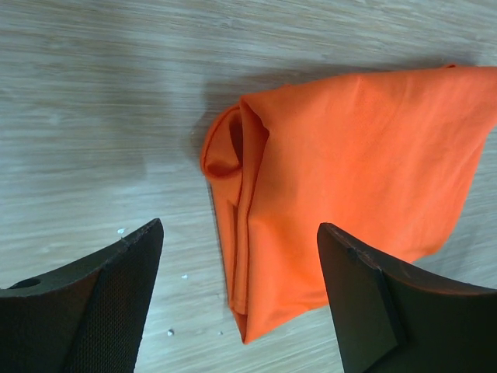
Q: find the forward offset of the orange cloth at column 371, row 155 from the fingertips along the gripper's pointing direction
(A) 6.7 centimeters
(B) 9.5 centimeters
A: A
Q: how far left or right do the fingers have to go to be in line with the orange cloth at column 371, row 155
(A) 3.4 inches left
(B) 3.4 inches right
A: B
